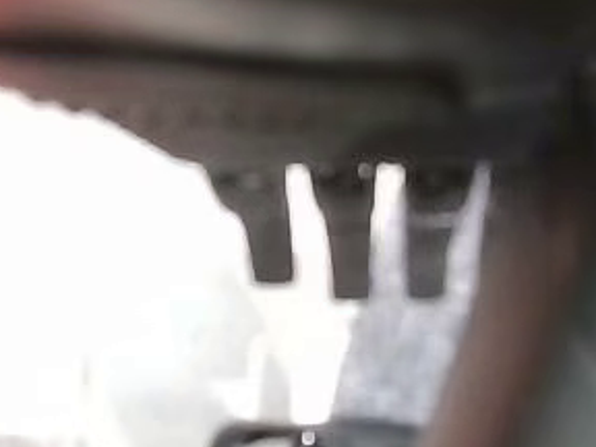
Taking depth into account, the spot at 510,210 and the spot at 323,164 are 22 mm apart.
Relative to the camera, the spot at 452,125 sits at a depth of 63 mm.
The spot at 239,183 is more remote from the camera than the spot at 576,390 by 76 mm.
Of the spot at 338,278 and the spot at 510,210, the camera is closer to the spot at 510,210.
From the viewpoint of this photo, the spot at 323,164 is 75 mm away.
Measured from the camera, the spot at 578,276 is 48 mm away.
Straight-line distance, the spot at 239,183 to the spot at 338,278: 58 mm.
